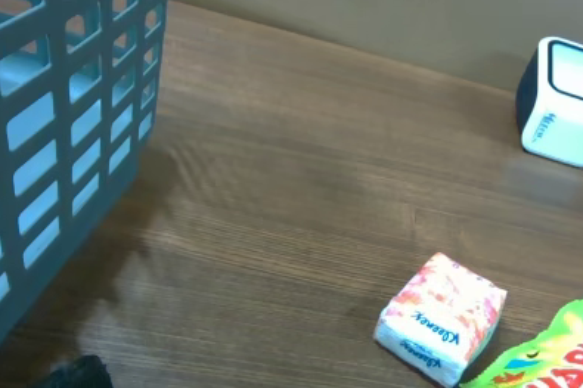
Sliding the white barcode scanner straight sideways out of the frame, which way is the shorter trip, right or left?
Right
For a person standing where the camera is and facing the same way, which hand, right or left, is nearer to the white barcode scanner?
Right
